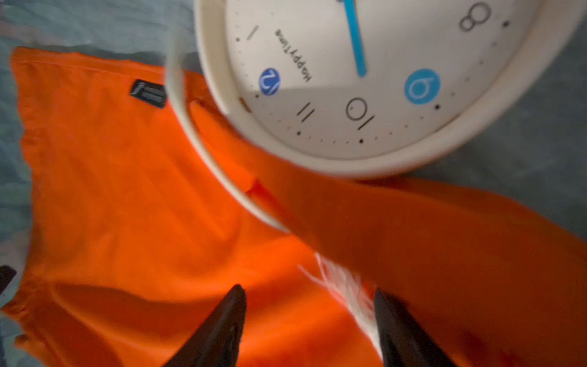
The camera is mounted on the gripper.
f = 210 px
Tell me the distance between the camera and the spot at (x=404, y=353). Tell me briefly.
The spot at (x=404, y=353) sits about 2.5 inches away.

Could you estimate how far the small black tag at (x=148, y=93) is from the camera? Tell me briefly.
Looks like 5.9 inches.

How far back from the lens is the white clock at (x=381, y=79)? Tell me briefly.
The camera is 2.9 inches from the white clock at (x=381, y=79).

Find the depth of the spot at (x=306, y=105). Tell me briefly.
Around 3.4 inches.

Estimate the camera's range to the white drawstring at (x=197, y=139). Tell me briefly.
4.7 inches.

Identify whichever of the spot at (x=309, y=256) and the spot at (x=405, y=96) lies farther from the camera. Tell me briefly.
Looks like the spot at (x=309, y=256).

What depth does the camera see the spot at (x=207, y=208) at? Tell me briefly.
It's roughly 5.5 inches from the lens.

